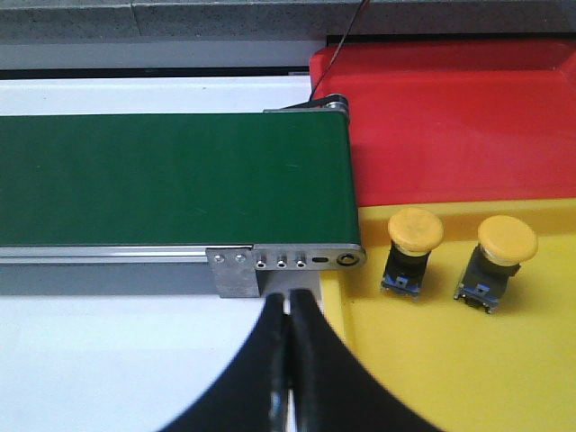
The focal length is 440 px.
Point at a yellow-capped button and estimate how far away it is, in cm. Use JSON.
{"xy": [415, 229], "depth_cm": 30.8}
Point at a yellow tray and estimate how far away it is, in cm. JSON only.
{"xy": [472, 369], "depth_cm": 31.8}
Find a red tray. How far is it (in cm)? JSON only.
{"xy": [461, 121], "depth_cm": 49.6}
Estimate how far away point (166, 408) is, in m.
0.311
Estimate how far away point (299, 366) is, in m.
0.085
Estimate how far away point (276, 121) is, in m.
0.399
